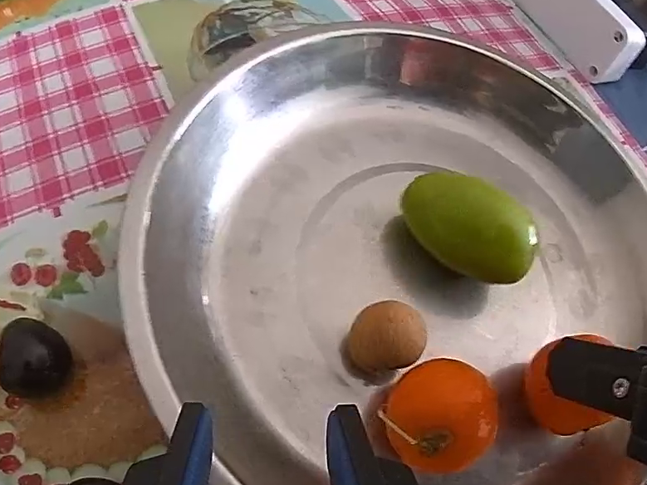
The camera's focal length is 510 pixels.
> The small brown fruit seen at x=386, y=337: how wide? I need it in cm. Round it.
About 3 centimeters.
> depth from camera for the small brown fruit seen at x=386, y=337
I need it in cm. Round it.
About 16 centimeters.
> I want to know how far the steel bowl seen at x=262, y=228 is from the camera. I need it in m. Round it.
About 0.20 meters.
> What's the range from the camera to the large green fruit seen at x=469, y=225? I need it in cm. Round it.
About 17 centimeters.
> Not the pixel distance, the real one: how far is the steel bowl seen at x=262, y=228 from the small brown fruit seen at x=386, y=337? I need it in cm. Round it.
About 7 centimeters.
